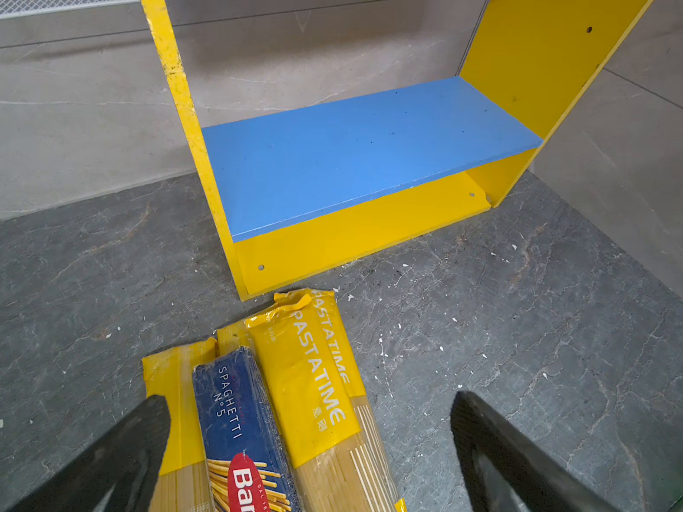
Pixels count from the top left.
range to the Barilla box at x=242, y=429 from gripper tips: 0.242 m.
